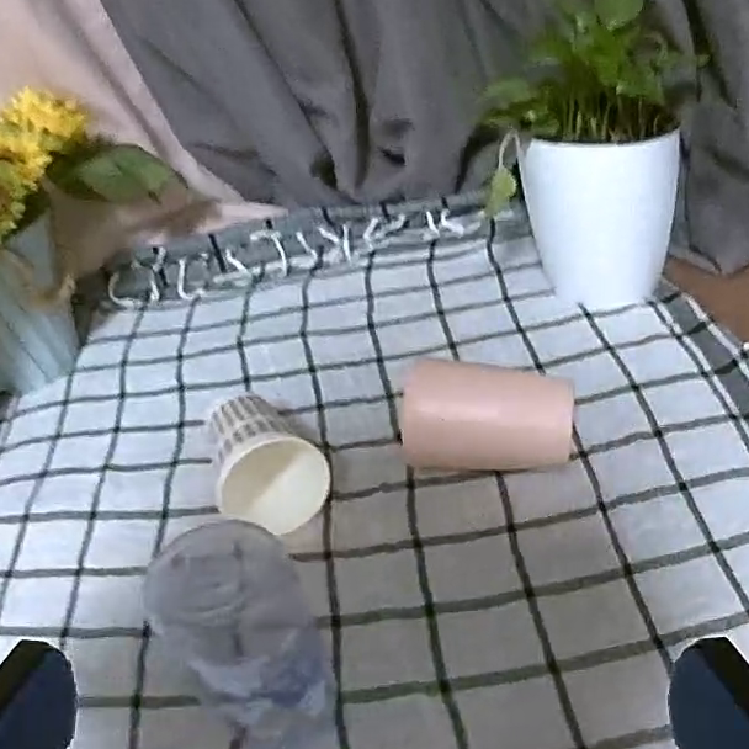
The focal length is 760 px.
Suppose the pink cup at (x=487, y=415) stays put and the patterned paper cup at (x=271, y=465) gets nudged toward it. Seen from the camera, does the patterned paper cup at (x=271, y=465) slide right or left?
Right.
Would pulling the pink cup at (x=487, y=415) toward the patterned paper cup at (x=271, y=465) mean dragging it to the left in the image?
Yes.
